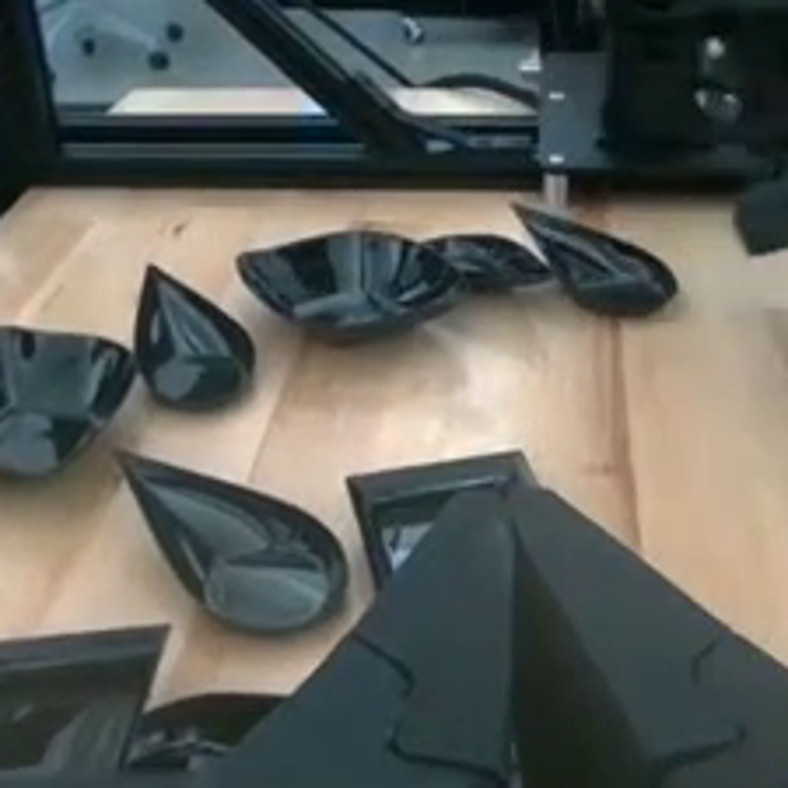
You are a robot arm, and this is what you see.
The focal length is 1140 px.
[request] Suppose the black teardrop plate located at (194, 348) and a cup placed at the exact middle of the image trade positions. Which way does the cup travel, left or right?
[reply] Left
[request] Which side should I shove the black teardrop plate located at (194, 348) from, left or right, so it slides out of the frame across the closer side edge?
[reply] Right
